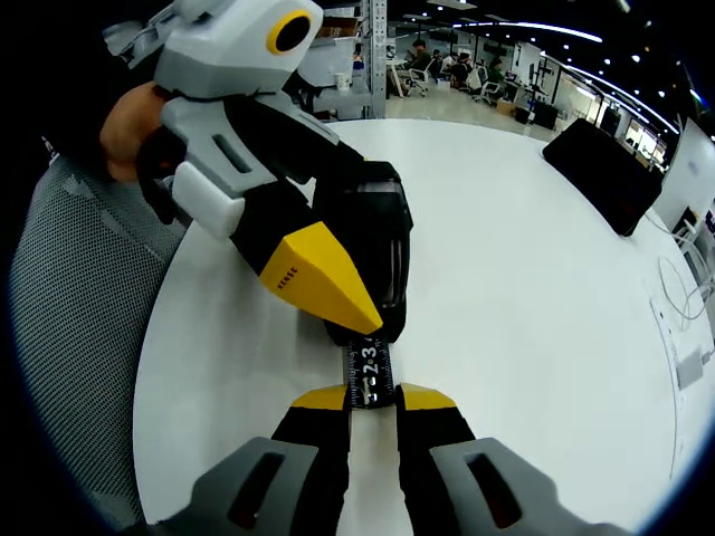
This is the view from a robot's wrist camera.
estimated depth of point [566, 299]:
149 mm
nearer of the case at [370, 241] and point [429, 235]:
the case at [370, 241]
depth reading for point [173, 293]:
165 mm
distance between the case at [370, 241] and point [285, 395]:
101 mm
line length point [393, 438] to point [566, 299]:
176 mm
